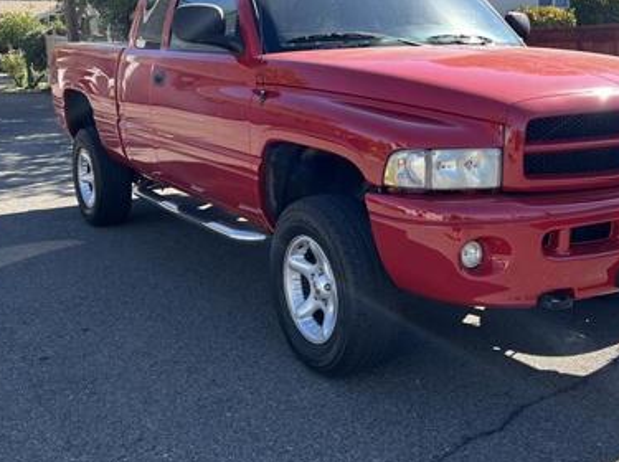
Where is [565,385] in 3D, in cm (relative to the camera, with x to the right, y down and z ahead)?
(124, 75, 402)

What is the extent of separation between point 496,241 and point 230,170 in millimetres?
2007

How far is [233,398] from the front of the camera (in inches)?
157

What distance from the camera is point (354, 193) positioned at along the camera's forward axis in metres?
4.17

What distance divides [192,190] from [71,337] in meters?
1.29

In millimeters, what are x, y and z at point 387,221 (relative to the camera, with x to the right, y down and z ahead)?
(329, -39, 3529)

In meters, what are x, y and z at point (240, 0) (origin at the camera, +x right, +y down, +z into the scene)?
(-0.39, -1.30, 4.74)

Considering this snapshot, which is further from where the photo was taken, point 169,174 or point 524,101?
point 169,174

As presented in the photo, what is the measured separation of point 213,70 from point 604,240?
2467 mm

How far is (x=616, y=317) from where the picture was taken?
190 inches

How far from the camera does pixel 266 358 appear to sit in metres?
4.43

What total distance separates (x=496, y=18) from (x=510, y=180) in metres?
2.21

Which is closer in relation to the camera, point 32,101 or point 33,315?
point 33,315

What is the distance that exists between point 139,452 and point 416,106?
1846 mm

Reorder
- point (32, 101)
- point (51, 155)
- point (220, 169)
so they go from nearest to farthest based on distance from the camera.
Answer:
point (220, 169), point (51, 155), point (32, 101)

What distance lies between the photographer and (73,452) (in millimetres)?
3565

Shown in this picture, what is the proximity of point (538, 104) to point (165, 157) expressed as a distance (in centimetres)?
309

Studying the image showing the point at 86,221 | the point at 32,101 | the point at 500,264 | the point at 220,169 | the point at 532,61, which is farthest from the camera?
the point at 32,101

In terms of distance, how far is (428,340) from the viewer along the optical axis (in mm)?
4578

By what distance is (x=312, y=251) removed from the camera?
4128mm

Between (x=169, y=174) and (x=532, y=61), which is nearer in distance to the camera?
(x=532, y=61)

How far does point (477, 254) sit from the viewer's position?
11.0ft

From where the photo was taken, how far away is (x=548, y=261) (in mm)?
3351
